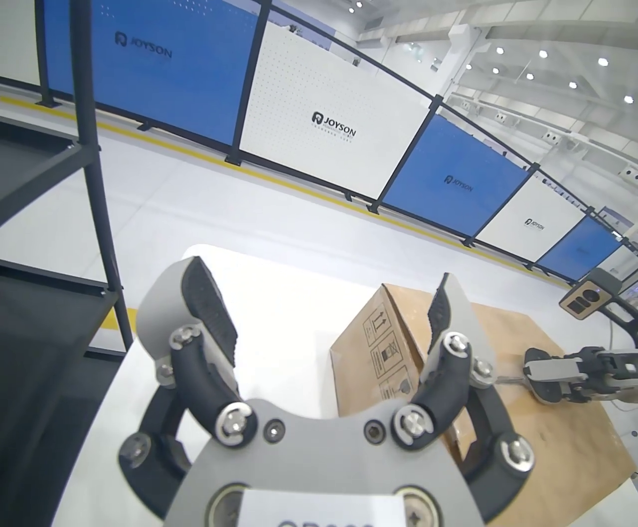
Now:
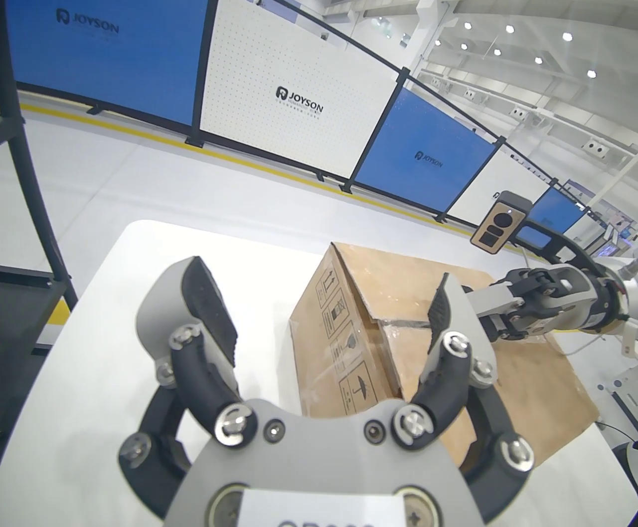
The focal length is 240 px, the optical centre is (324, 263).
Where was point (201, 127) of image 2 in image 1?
[240, 146]
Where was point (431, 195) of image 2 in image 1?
[460, 219]
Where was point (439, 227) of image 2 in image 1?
[467, 251]
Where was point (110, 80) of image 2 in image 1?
[161, 102]
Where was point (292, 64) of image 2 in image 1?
[328, 90]
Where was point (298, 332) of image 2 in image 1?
[340, 364]
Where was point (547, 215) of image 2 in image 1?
[583, 244]
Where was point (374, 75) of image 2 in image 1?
[406, 101]
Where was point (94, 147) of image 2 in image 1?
[143, 162]
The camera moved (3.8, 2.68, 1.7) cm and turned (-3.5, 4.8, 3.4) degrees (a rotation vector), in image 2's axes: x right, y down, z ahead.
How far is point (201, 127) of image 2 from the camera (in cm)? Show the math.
Match in image 1: (240, 146)
Lens distortion: small
With the camera's turn undone = (240, 146) rotated by (3.5, -4.8, -3.4) degrees = (206, 129)
Disparity in x = 206 - 201 = 5 px, too small to triangulate
Depth ≈ 190.0 cm
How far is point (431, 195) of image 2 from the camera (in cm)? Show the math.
Match in image 1: (460, 219)
Lens distortion: small
With the camera's turn undone = (460, 219) rotated by (3.5, -4.8, -3.4) degrees = (433, 199)
Disparity in y = 199 - 195 = 4 px, too small to triangulate
Depth ≈ 289.0 cm
